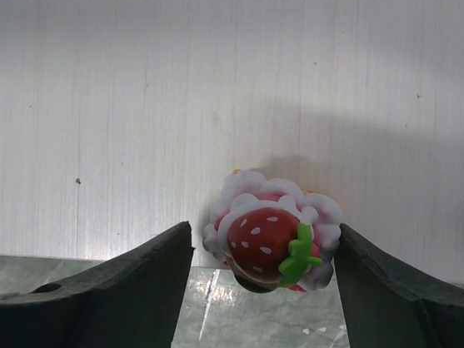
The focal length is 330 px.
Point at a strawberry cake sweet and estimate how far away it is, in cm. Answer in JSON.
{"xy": [275, 232], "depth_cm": 11.6}
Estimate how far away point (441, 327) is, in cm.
5.1
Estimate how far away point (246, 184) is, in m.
0.136
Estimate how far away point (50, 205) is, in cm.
16.6
